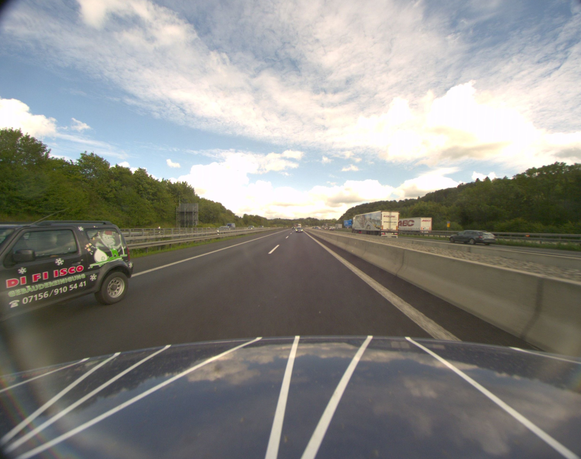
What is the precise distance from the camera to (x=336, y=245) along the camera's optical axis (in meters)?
16.2

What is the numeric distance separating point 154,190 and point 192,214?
10399 millimetres

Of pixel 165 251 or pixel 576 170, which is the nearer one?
pixel 165 251

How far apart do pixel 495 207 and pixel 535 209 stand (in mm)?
13303

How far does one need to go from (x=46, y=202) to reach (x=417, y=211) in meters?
80.3

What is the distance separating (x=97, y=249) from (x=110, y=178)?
162 ft

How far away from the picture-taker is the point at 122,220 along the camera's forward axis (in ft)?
125

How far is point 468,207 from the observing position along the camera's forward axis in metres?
69.6

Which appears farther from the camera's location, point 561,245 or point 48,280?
point 561,245

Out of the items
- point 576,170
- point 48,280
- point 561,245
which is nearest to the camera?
point 48,280

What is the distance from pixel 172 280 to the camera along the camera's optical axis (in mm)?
7121

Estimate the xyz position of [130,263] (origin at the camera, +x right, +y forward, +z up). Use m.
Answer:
(-3.69, 5.13, -0.78)

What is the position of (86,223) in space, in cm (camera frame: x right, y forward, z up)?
(-2937, 3217, 91)

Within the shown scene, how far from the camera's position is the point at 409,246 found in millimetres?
9896

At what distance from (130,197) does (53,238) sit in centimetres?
4483

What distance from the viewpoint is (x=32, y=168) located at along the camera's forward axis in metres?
28.0

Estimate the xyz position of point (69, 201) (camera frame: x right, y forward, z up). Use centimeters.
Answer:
(-3096, 3141, 397)

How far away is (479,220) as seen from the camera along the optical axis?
64.5m

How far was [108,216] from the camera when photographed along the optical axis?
36.5 meters

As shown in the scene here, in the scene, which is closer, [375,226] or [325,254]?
[325,254]

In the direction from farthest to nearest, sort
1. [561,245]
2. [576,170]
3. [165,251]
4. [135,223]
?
[576,170] > [135,223] > [561,245] > [165,251]

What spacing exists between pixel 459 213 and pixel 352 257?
74.2 meters

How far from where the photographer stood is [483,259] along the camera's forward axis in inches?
243
